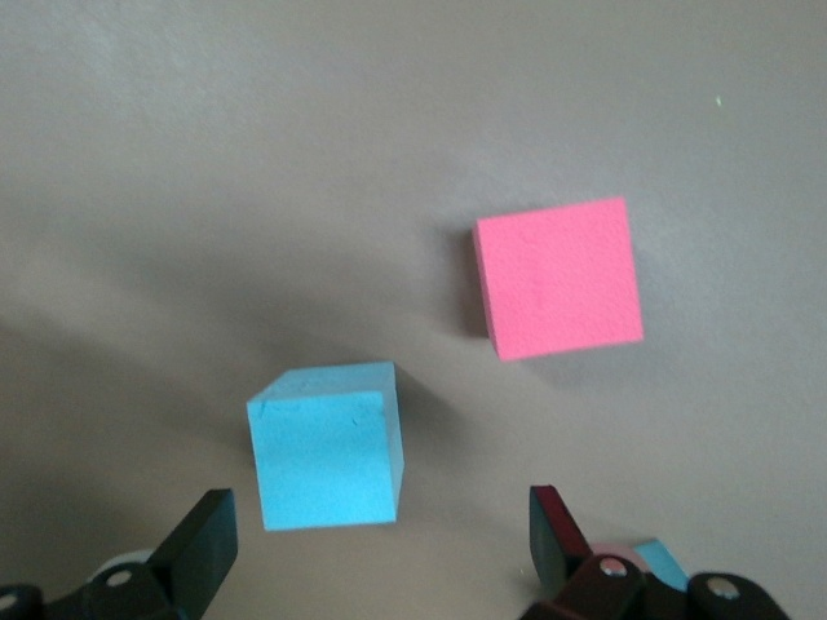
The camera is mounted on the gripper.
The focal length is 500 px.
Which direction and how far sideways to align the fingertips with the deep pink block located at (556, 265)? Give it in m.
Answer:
Right 0.069 m.
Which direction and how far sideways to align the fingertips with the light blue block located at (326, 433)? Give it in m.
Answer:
Left 0.028 m.
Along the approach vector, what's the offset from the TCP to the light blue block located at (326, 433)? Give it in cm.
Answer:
Around 5.2 cm.
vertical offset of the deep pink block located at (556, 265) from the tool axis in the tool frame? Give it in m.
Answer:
Up 0.074 m.
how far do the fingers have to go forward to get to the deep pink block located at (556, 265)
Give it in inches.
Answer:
Around 2.0 in.
